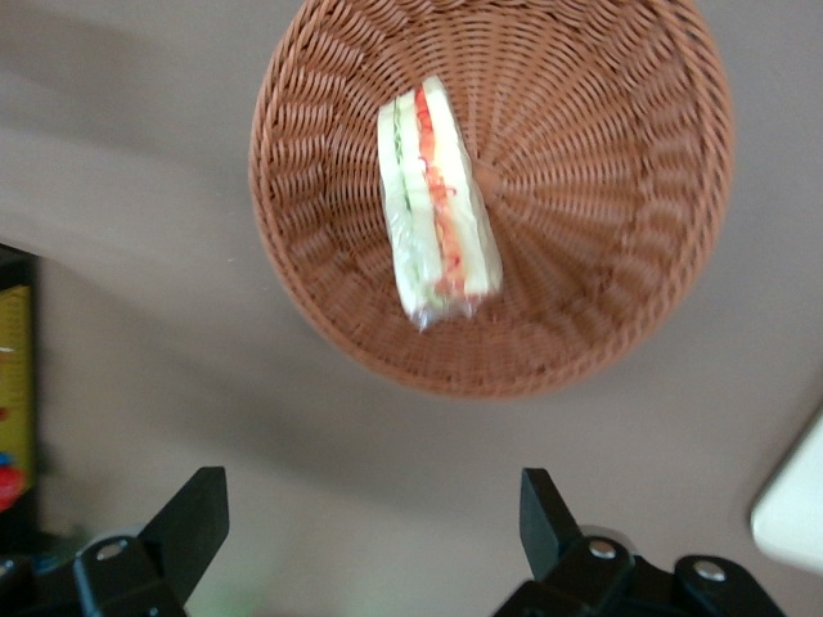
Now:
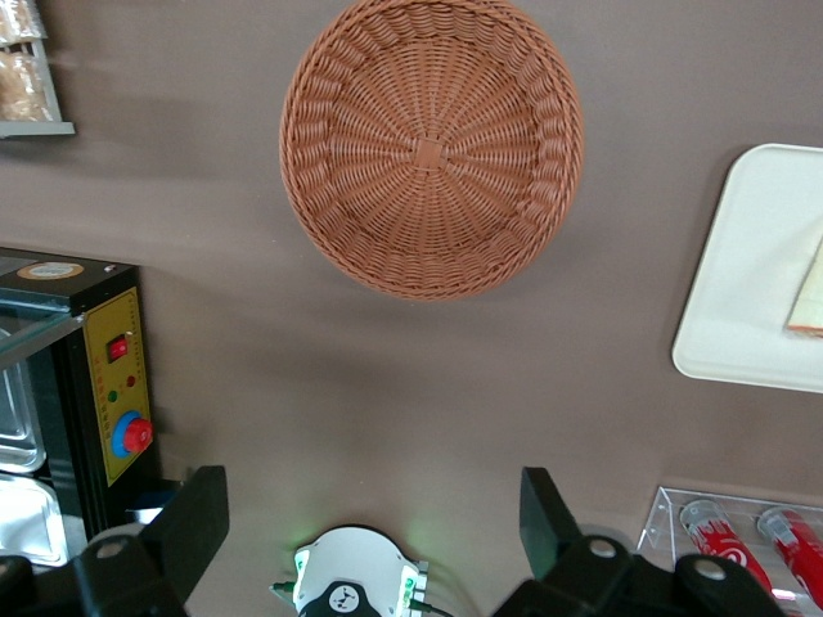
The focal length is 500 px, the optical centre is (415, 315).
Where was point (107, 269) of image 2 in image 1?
out of view
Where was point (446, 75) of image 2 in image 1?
[527, 71]
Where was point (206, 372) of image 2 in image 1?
[115, 411]
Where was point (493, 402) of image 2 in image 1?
[492, 527]
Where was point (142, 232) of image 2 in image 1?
[48, 211]
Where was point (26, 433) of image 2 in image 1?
out of view
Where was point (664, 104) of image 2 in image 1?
out of view
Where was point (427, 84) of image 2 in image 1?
[494, 79]
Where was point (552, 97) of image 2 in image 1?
[688, 135]
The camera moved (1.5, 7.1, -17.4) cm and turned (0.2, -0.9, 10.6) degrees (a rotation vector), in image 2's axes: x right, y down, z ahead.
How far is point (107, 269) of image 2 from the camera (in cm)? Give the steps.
Same point in image 1: out of view, so can't triangulate
Depth by eye ≈ 58.0 cm
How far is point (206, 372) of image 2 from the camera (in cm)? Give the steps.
Same point in image 1: (115, 411)
Lens distortion: small
With the camera's turn undone = (115, 411) rotated by (-0.2, 0.9, -10.6) degrees = (148, 464)
Parallax in y = 464 - 372 = 92 px
Pixels from centre = 464 - 315 = 149 px
Depth = (focal length × move down - pixels from centre × move ahead) / parallax = (500 × 7.1 - 149 × (-17.4)) / 92 = (3550 - (-2592.6)) / 92 = 6142.6 / 92 = 66.8 cm
